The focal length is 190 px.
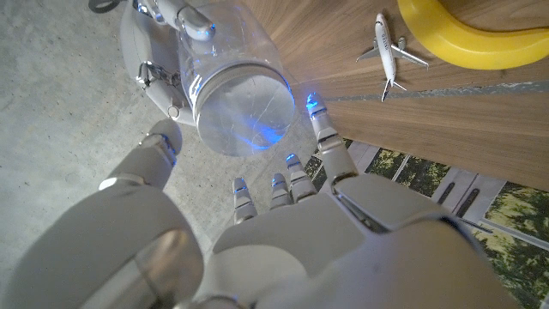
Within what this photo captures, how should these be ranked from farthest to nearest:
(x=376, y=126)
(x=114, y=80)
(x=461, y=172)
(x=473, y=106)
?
(x=114, y=80) → (x=376, y=126) → (x=461, y=172) → (x=473, y=106)

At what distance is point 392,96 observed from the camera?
426mm

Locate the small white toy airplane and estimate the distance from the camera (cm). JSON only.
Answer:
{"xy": [386, 50], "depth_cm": 31.0}

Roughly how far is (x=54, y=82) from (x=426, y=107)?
1.16 meters

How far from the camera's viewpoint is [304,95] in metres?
0.78

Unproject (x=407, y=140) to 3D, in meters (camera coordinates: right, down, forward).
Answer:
(0.384, -0.048, 0.538)

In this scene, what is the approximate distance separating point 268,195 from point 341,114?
0.56 meters

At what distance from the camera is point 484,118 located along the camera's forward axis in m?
0.32

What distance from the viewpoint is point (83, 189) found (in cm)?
79.6

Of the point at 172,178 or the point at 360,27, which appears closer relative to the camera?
the point at 360,27

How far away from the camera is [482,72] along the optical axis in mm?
263

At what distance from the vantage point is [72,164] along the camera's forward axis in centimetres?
76.6

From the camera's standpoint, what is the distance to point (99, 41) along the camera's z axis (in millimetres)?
713

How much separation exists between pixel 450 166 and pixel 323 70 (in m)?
0.40

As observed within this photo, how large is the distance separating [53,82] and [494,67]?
1.16 meters

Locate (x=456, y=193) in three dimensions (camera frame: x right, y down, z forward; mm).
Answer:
(447, 76, 460)

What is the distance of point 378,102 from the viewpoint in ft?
1.57

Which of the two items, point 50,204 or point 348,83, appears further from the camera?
point 50,204
